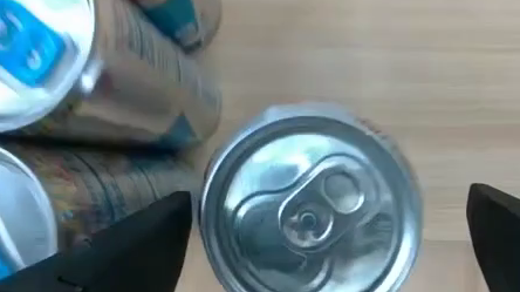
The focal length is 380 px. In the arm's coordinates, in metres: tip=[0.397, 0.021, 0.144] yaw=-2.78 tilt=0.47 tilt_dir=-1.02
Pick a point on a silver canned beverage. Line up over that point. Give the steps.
Silver canned beverage: at (308, 216)
Where the gripper would land: (316, 208)
Error right in the picture ~ -0.001 m
Error up in the picture ~ -0.001 m
Picture right, in the arm's axes = (cos(yaw), sin(yaw)) = (cos(-2.78), sin(-2.78)) = (-0.935, -0.354)
Picture up, in the arm's axes = (-sin(yaw), cos(yaw)) = (0.354, -0.935)
Move = error right * picture right + error up * picture up = -0.001 * (-0.935, -0.354) + (-0.001) * (0.354, -0.935) = (0.001, 0.001) m
Target = tip + move = (0.397, 0.021) + (0.001, 0.001) = (0.398, 0.022) m
Distance to move = sqrt(0.001**2 + 0.001**2) = 0.001 m
Lined up already (within 0.02 m)? 0.001 < 0.02, so yes
